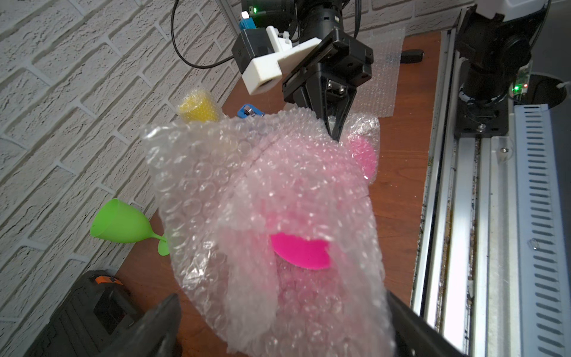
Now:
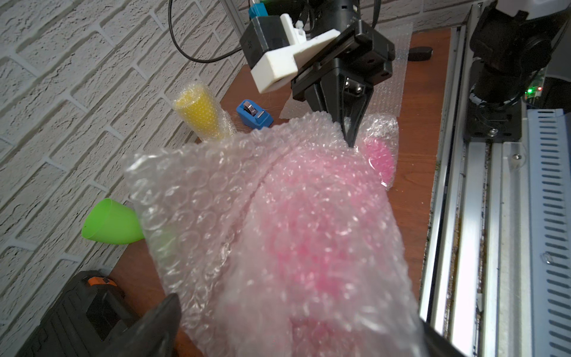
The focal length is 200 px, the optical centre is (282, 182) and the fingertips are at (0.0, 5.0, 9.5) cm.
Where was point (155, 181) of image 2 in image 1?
[166, 149]
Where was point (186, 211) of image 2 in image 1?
[190, 179]
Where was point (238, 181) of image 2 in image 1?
[235, 158]
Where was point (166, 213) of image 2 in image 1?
[174, 179]
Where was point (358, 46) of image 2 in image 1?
[337, 51]
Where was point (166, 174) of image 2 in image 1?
[176, 144]
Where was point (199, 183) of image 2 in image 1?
[202, 155]
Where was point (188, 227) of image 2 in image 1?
[192, 193]
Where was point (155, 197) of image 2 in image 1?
[166, 164]
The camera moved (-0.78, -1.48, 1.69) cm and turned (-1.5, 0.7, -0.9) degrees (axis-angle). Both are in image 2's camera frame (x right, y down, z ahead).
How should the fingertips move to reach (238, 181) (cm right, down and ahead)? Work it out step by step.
Match in image 1: (235, 158)
Lens distortion: small
Without the rotation = (235, 158) rotated by (1.5, -0.7, 0.9) degrees = (233, 152)
Shift in y = 152 - 181 = -29 px
Pixels from centre = 152 - 182 = -30 px
Depth = (focal length × move down - pixels from centre × move ahead) / shift = (200 × (-1.48) - (-30) × 1.69) / (-29) = (-296 - (-50.7)) / (-29) = -245.3 / (-29) = 8.5 cm
Right of the camera = (x - centre x) × depth / focal length = (238 - 282) × 8.5 / 200 = -1.9 cm
Down from the camera = (y - centre y) × depth / focal length = (181 - 182) × 8.5 / 200 = 0.0 cm
Offset = (right, down, depth) - fingertips = (-1.9, 0.0, 8.5) - (0.0, 5.0, 9.5) = (-1.9, -5.0, -1.0) cm
Between the fingers? no
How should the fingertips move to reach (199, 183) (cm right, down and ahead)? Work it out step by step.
Match in image 1: (202, 155)
Lens distortion: small, but non-square pixels can throw off triangulation
Depth ≈ 8.7 cm
Right of the camera = (x - centre x) × depth / focal length = (199 - 282) × 8.7 / 200 = -3.6 cm
Down from the camera = (y - centre y) × depth / focal length = (183 - 182) × 8.7 / 200 = 0.0 cm
Offset = (right, down, depth) - fingertips = (-3.6, 0.0, 8.7) - (0.0, 5.0, 9.5) = (-3.6, -5.0, -0.8) cm
Between the fingers? no
